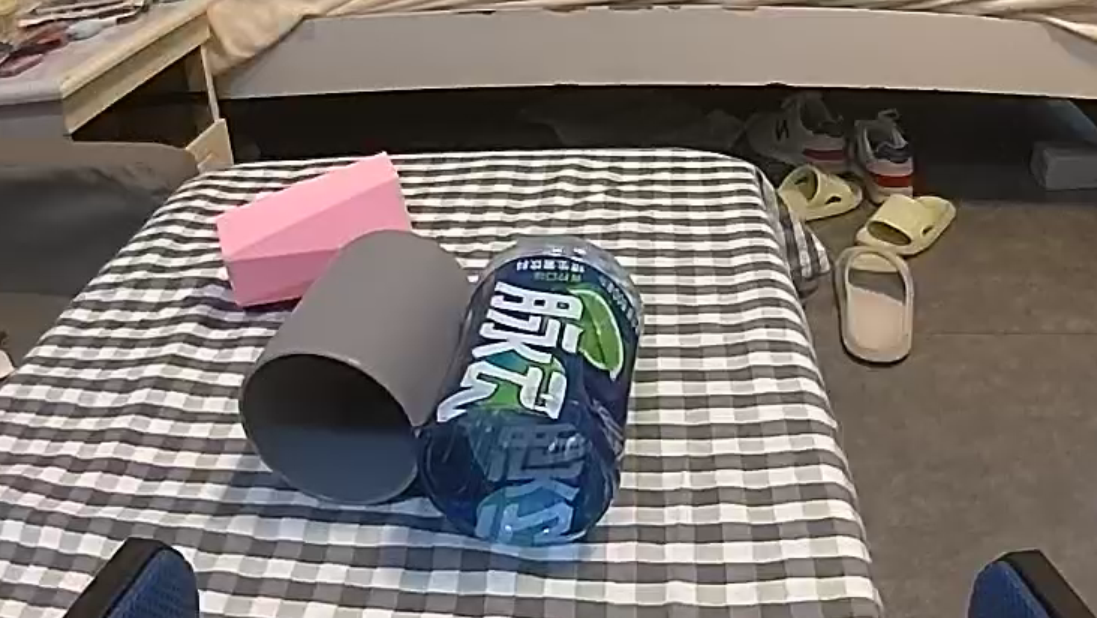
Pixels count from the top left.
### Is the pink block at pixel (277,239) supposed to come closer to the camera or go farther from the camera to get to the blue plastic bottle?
Closer.

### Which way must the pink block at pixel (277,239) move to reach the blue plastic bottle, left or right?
Right.

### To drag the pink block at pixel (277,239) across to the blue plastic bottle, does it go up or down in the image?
Down.

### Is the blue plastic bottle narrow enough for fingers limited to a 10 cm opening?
Yes.

